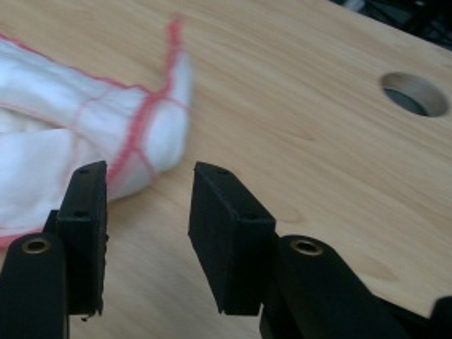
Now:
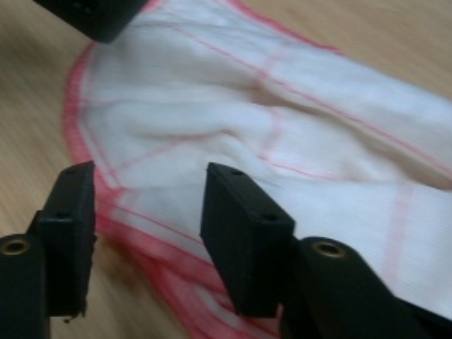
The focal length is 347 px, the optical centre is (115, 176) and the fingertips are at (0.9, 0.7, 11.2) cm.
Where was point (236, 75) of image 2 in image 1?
out of view
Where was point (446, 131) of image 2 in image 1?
[28, 92]
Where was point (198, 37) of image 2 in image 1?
out of view
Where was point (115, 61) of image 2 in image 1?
out of view
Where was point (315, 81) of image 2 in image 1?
out of view
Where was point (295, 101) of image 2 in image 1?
out of view
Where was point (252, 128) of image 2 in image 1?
out of view
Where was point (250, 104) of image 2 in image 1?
out of view
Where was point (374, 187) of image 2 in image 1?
out of view
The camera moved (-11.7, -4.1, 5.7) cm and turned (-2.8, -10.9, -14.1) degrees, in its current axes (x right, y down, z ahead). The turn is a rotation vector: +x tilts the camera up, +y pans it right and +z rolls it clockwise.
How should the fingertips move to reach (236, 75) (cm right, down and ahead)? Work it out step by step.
Match in image 1: out of view, so can't triangulate
Depth: about 14.9 cm
Right of the camera = (x - centre x) * depth / focal length = (236 - 115) * 14.9 / 347 = 5.2 cm
Down from the camera = (y - centre y) * depth / focal length = (75 - 176) * 14.9 / 347 = -4.3 cm
From the fingertips = (right, down, depth) - fingertips = (5.2, -4.3, 14.9) - (0.9, 0.7, 11.2) = (4.3, -5.0, 3.7) cm
Would closing now pinch that exact spot? no
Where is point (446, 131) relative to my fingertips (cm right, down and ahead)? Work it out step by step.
Match in image 1: (28, 92)
Lens distortion: small
Corrected for the turn = (28, 92) rotated by (2.8, 10.9, 14.1) degrees = (119, 66)
Disparity in x = 119 - 446 = -327 px
Pixels from centre = 119 - 115 = 4 px
Depth = (focal length * move right - pixels from centre * move ahead) / disparity = (347 * (-11.7) - 4 * 5.7) / (-327) = (-4059.9 - 22.8) / (-327) = -4082.7 / (-327) = 12.5 cm
Right of the camera = (x - centre x) * depth / focal length = (446 - 115) * 12.5 / 347 = 11.9 cm
Down from the camera = (y - centre y) * depth / focal length = (131 - 176) * 12.5 / 347 = -1.6 cm
From the fingertips = (right, down, depth) - fingertips = (11.9, -1.6, 12.5) - (0.9, 0.7, 11.2) = (11.0, -2.3, 1.3) cm
Would closing now pinch that exact spot? no
